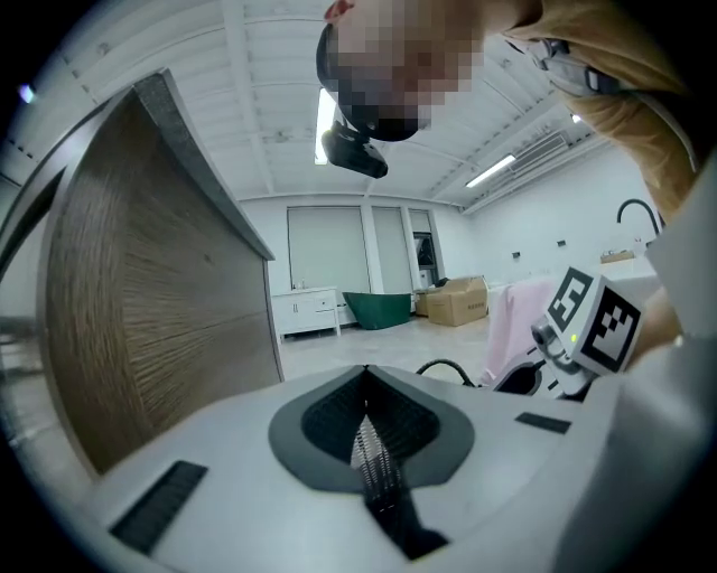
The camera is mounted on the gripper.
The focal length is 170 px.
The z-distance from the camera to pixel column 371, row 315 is 2.6 metres.
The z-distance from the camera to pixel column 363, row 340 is 2.1 metres.
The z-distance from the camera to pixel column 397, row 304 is 2.8 metres.
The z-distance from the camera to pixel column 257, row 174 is 2.3 metres.
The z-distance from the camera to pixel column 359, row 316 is 2.7 metres.
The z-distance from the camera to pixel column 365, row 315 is 2.6 metres.
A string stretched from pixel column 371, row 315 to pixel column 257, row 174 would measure 3.1 metres.
